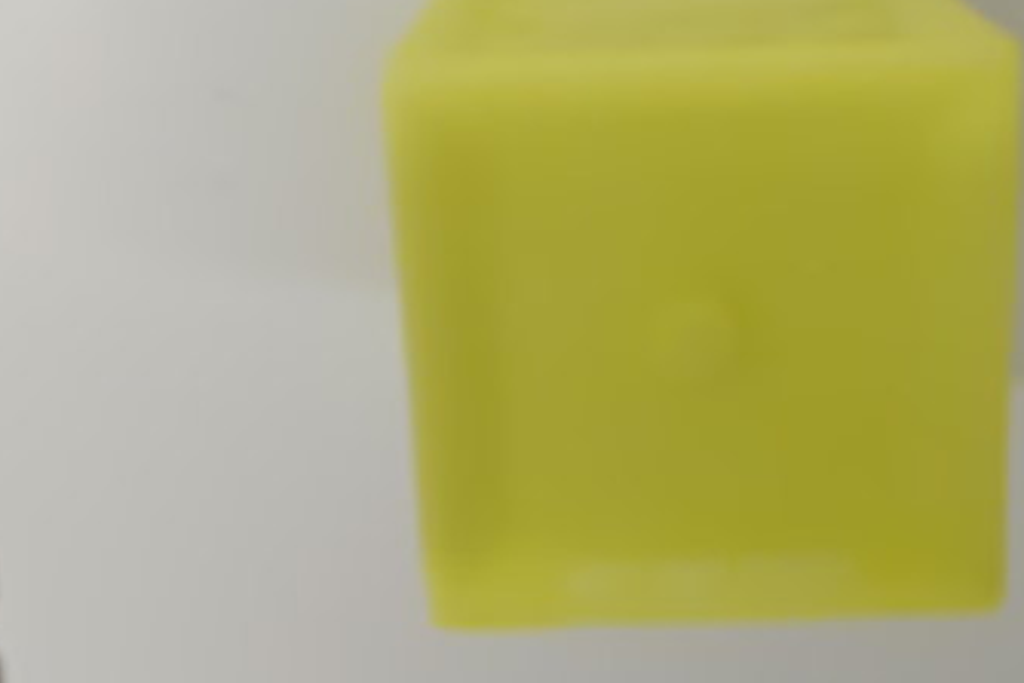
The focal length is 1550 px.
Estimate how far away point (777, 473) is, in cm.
14.4
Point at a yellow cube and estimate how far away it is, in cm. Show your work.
Location: (703, 182)
Opposite edges: (405, 296), (1009, 276)
Span in the image = sqrt((1009 - 405)^2 + (296 - 276)^2) = 604 px
True span ≈ 5.4 cm
Depth = focal length * true span / span in the image = 1550 * 5.4 / 604 = 13.9 cm
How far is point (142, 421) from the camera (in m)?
0.20
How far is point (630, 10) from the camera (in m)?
0.15
